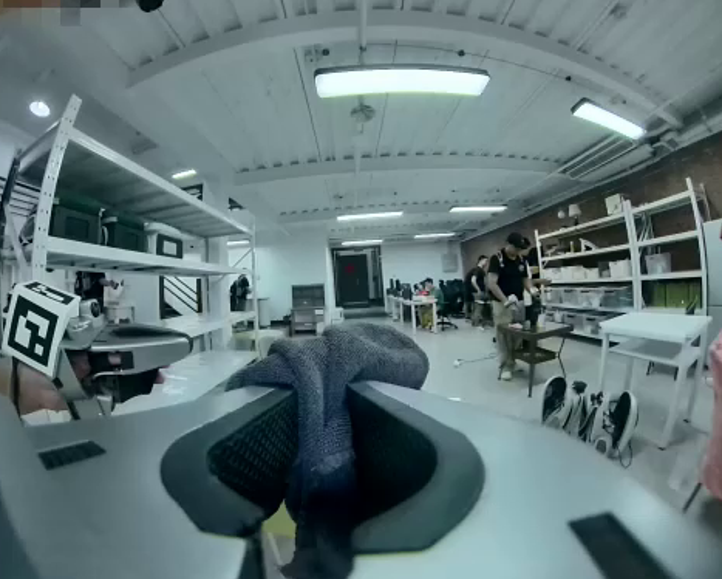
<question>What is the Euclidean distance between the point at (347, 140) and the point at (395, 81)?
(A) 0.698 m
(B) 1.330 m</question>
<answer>B</answer>
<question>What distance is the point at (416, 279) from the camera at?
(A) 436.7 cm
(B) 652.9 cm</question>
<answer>B</answer>
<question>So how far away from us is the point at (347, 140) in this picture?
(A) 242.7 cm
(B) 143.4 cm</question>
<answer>A</answer>
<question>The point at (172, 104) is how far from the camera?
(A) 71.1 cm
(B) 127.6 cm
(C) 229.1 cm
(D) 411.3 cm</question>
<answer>B</answer>
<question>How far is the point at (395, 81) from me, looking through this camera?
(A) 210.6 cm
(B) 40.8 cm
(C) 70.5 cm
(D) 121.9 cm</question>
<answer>D</answer>
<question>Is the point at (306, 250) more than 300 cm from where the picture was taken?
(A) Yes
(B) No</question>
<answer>A</answer>
